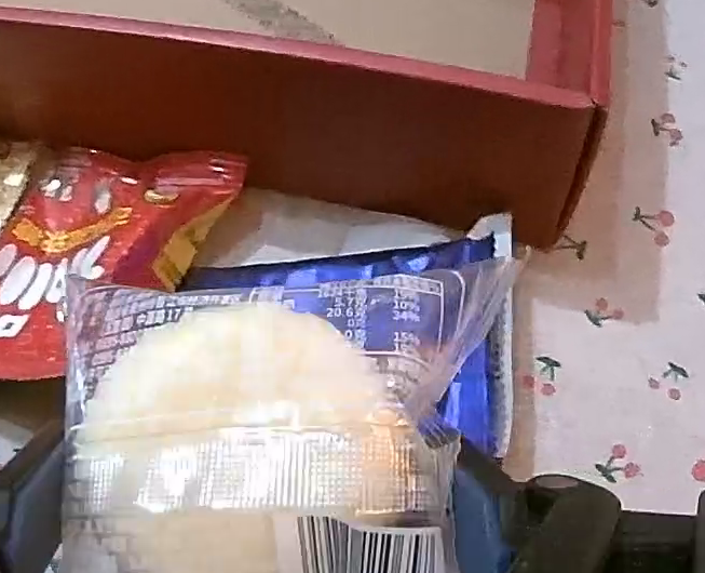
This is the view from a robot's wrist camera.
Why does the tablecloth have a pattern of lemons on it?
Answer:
The pattern is cherries, not lemons.
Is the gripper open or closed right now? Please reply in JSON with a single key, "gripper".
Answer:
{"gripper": "open"}
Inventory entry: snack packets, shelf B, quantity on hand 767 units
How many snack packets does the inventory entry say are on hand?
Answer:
767 units
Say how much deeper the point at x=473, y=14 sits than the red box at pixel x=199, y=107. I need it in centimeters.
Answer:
Looks like 6.6 cm.
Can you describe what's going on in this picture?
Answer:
A clear plastic packet holding a pale, round food item is in the foreground, with dark gripper parts on either side of it. Behind it are other shiny packages and a box with reddish sides. Everything is on a pale cloth printed with small cherries.
